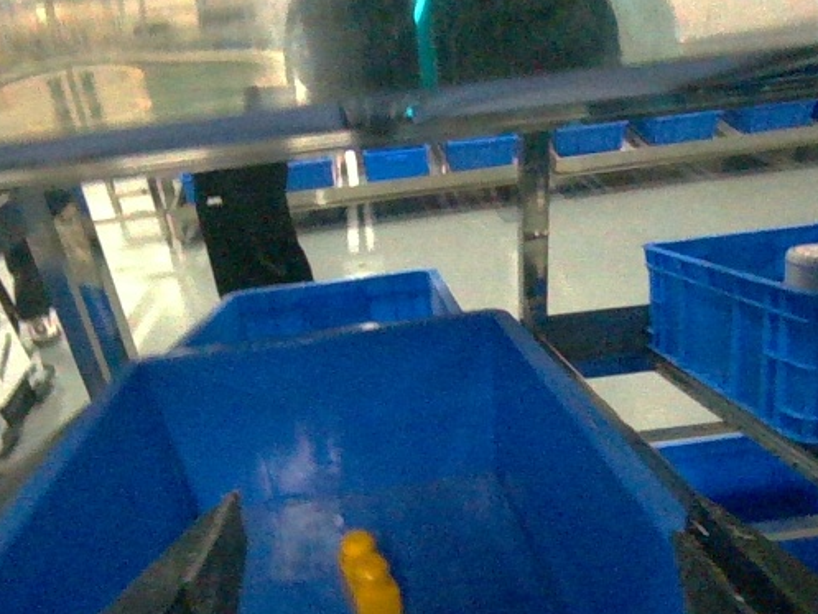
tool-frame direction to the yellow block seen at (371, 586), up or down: Down.
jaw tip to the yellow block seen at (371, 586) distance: 15 inches.
